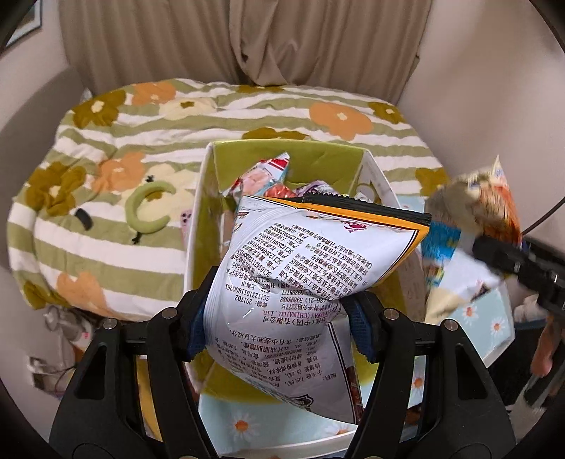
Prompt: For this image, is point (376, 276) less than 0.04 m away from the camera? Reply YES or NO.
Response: NO.

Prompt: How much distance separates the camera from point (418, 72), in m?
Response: 0.937 m from the camera.

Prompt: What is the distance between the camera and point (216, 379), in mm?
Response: Around 157 mm.

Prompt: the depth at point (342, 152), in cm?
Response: Roughly 32.7 cm.

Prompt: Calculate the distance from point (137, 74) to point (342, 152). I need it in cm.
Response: That's roughly 129.7 cm.

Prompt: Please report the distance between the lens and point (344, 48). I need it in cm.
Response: 97.5 cm, roughly.

